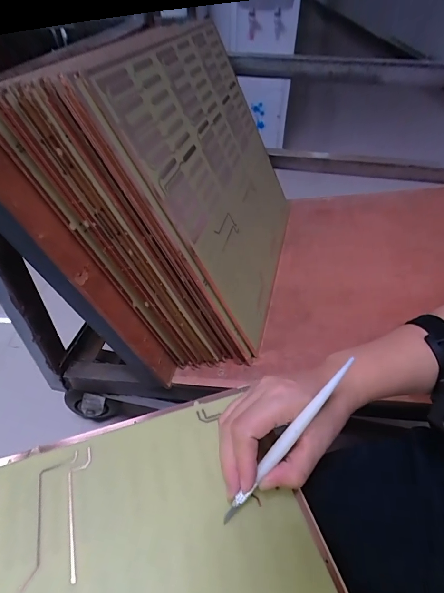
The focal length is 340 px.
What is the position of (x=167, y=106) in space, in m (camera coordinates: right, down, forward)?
(-0.071, -0.245, 0.436)

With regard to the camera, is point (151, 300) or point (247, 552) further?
point (151, 300)

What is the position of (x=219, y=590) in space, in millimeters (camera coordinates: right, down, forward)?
(-1, 196, 225)

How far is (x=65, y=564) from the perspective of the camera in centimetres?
22.8

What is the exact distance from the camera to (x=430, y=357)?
0.298 meters

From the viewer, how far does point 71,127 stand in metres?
0.338

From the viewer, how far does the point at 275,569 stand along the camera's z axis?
9.24 inches

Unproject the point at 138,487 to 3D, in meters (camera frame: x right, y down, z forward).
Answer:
(-0.065, 0.148, 0.262)

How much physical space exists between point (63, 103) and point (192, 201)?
17.7 cm

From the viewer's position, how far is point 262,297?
644mm

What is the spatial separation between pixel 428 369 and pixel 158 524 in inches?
10.05

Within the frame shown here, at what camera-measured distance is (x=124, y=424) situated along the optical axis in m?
0.294

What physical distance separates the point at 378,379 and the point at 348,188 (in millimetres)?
695

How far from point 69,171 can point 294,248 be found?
54.0 centimetres

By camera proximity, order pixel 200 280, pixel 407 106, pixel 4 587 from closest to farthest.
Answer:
pixel 4 587, pixel 200 280, pixel 407 106

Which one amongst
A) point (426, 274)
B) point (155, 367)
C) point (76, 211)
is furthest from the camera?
point (426, 274)

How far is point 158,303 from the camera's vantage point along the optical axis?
0.474 meters

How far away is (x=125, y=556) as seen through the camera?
0.767 feet

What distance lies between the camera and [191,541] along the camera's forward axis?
9.53 inches

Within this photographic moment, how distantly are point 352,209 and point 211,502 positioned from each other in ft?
2.569

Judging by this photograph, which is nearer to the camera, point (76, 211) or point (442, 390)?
point (442, 390)

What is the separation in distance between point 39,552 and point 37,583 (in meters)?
0.017
